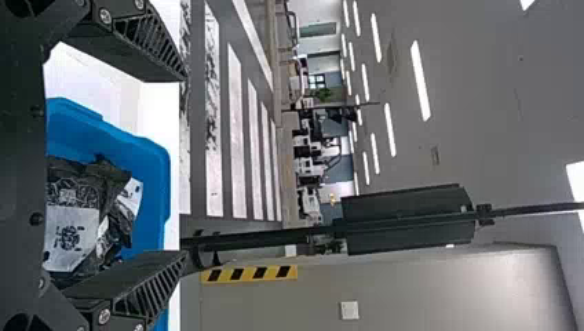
Prompt: Given the spot at pixel (132, 222) and the spot at pixel (441, 175), return the one farther from the camera.
[A] the spot at pixel (132, 222) [B] the spot at pixel (441, 175)
Response: B

Prompt: From the camera's point of view, is the spot at pixel (566, 138) or the spot at pixel (281, 86) farther away?
[A] the spot at pixel (281, 86) [B] the spot at pixel (566, 138)
Response: A

Prompt: I'm wondering how far the spot at pixel (442, 309) is from the spot at pixel (566, 138).
[A] 1.0 metres [B] 0.6 metres [C] 1.4 metres [D] 2.2 metres
Response: C

